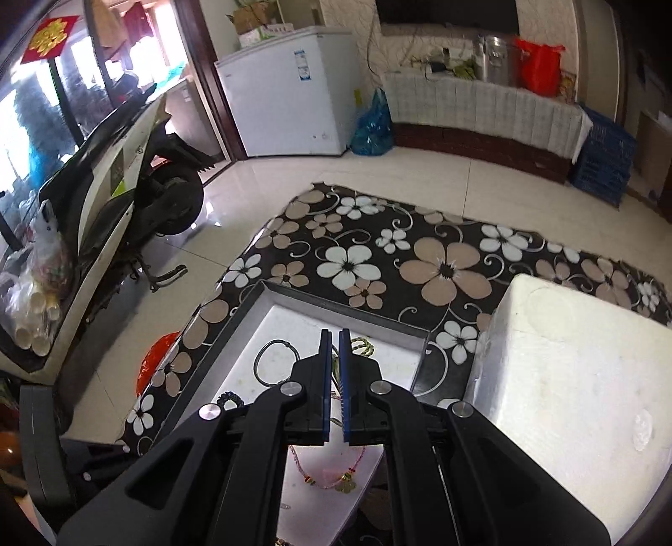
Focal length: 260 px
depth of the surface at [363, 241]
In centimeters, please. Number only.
31.5

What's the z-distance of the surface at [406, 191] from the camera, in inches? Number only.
43.8

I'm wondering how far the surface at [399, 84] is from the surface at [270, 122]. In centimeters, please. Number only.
83.5

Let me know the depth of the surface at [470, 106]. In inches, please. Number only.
39.0

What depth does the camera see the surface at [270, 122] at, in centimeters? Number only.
142.3

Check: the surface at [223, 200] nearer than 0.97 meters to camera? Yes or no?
no

